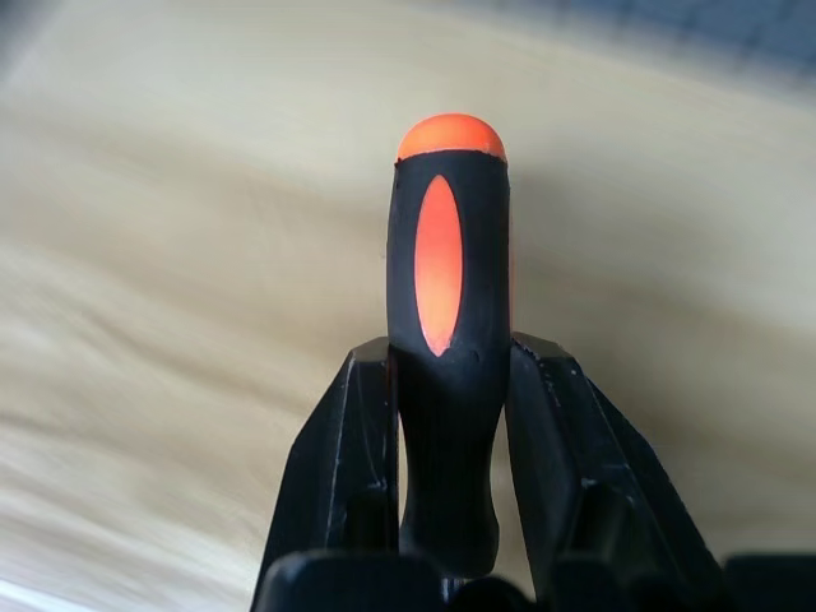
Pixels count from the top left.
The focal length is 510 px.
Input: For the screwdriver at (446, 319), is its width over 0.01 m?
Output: Yes.
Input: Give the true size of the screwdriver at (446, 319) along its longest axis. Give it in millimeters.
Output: 89 mm.
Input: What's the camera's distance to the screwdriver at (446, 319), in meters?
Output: 0.091 m.
